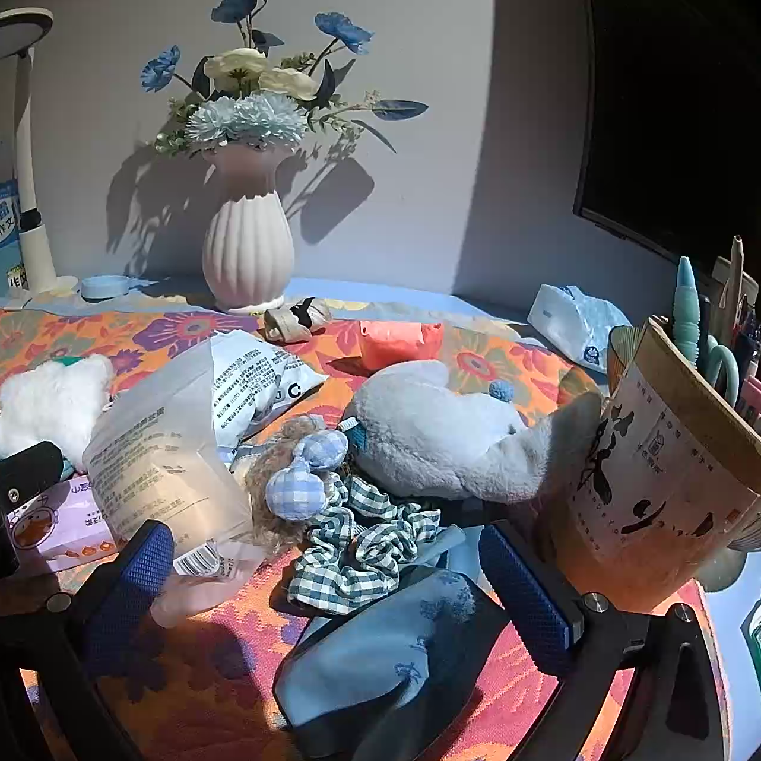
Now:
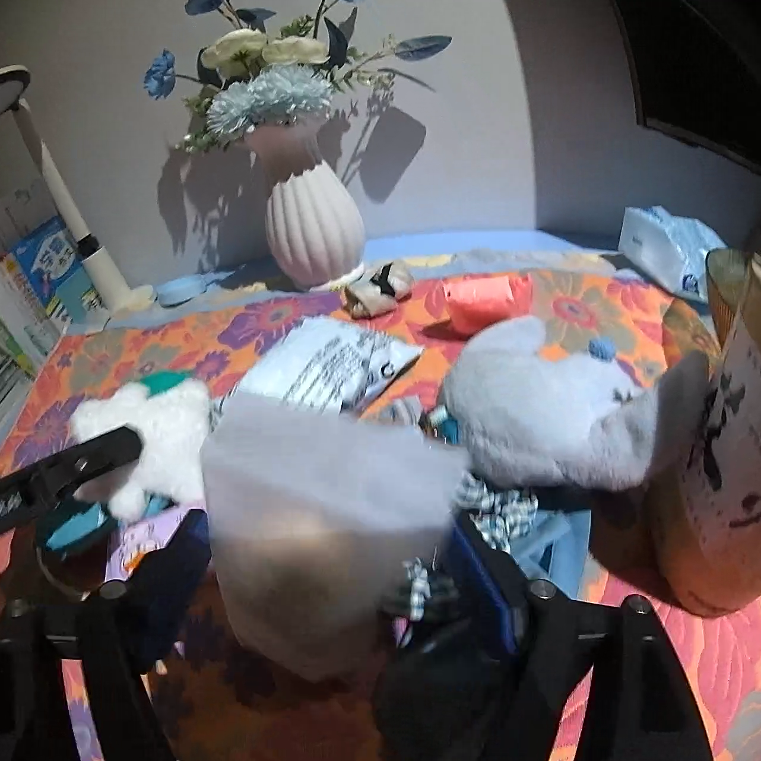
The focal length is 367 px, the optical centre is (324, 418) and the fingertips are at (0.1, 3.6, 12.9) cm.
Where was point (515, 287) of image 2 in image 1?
[427, 333]
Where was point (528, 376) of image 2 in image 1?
[436, 399]
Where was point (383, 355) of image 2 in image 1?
[292, 376]
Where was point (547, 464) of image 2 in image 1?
[448, 475]
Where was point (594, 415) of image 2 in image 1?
[492, 440]
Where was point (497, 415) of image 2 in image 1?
[405, 426]
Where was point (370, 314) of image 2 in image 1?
[285, 340]
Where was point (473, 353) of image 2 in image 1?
[386, 375]
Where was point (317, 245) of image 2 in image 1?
[248, 268]
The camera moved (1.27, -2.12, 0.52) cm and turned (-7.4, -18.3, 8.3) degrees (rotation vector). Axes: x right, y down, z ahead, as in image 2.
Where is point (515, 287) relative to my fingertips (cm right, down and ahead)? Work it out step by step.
In image 1: (427, 333)
Lens distortion: too large to triangulate
Estimated depth: about 18.9 cm
Right of the camera: about 11.5 cm
Down from the camera: about -8.0 cm
From the fingertips = (right, down, depth) - fingertips = (11.5, -8.0, 18.9) - (0.1, 3.6, 12.9) = (11.4, -11.6, 6.0) cm
Would the fingertips close on that exact spot? no
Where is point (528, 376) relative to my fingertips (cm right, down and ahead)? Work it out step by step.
In image 1: (436, 399)
Lens distortion: significant, but it mostly cancels in the depth
Without the rotation = (436, 399) rotated by (7.4, 18.3, -8.3) degrees = (578, 314)
Shift in y = 314 - 376 = -62 px
Pixels from centre = 314 - 418 = -104 px
Depth = (focal length * move down - pixels from centre * move ahead) / shift = (367 * (-2.12) - (-104) * 0.52) / (-62) = (-778.04 - (-54.08)) / (-62) = -723.96 / (-62) = 11.7 cm
Right of the camera: about 7.4 cm
Down from the camera: about -1.5 cm
From the fingertips = (right, down, depth) - fingertips = (7.4, -1.5, 11.7) - (0.1, 3.6, 12.9) = (7.3, -5.1, -1.2) cm
Would the fingertips close on that exact spot? no
